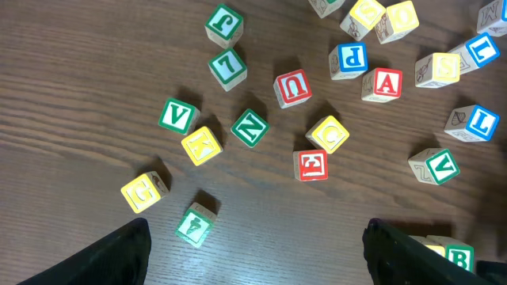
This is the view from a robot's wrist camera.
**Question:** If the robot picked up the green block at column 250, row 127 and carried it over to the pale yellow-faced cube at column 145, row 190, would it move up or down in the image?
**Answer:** down

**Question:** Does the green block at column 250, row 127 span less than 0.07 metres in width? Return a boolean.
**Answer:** True

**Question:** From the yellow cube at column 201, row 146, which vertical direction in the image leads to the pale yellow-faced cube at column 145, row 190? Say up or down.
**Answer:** down

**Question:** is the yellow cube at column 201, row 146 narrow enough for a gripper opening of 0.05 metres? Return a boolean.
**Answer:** True

